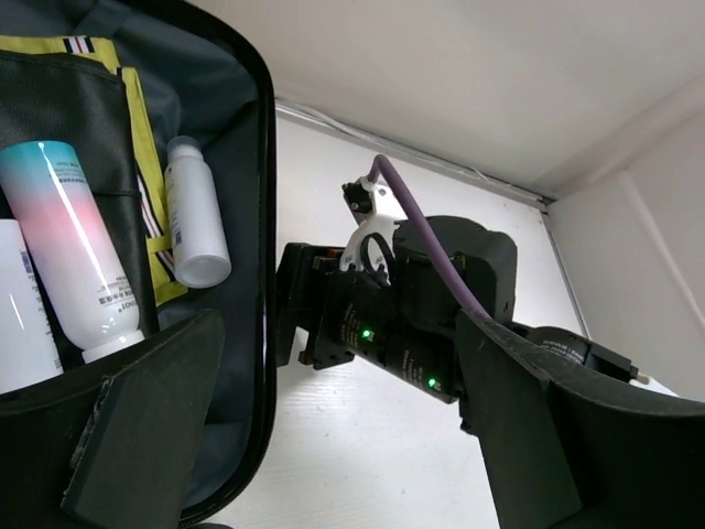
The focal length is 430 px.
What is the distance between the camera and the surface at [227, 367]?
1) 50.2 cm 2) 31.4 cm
2)
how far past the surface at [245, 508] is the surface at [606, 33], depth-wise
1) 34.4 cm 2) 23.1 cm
2)
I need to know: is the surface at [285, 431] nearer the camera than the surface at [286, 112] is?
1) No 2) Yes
2)
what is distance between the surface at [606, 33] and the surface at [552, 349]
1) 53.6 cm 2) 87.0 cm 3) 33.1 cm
1)
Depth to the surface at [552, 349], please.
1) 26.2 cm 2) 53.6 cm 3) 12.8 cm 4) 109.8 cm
1)
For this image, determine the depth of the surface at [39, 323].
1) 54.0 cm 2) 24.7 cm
2)
